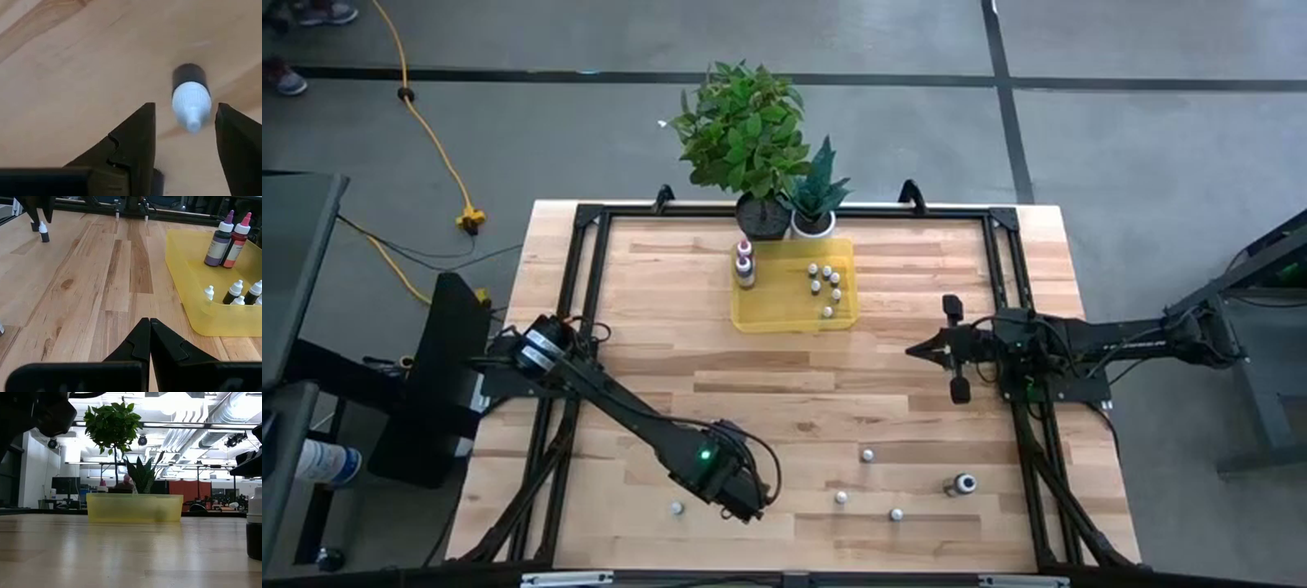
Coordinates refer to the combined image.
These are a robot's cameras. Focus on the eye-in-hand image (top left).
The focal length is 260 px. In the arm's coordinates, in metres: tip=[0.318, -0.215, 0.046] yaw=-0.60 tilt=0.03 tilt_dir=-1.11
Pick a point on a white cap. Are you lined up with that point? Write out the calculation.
White cap: at (189, 93)
Where the gripper would land: (189, 117)
Offset right in the picture ≈ 0.001 m
Offset up in the picture ≈ 0.007 m
Picture right, in the arm's axes = (cos(yaw), sin(yaw)) = (cos(-0.60), sin(-0.60)) = (0.825, -0.565)
Picture up, in the arm's axes = (-sin(yaw), cos(yaw)) = (0.565, 0.825)
Move = offset right · picture right + offset up · picture up = 0.001 · (0.825, -0.565) + 0.007 · (0.565, 0.825) = (0.005, 0.005) m
Target = tip + move = (0.318, -0.215) + (0.005, 0.005) = (0.323, -0.210) m
Length of the move = √(0.005² + 0.005²) = 0.007 m
Lined up (within 0.02 m)? 0.007 < 0.02, so yes
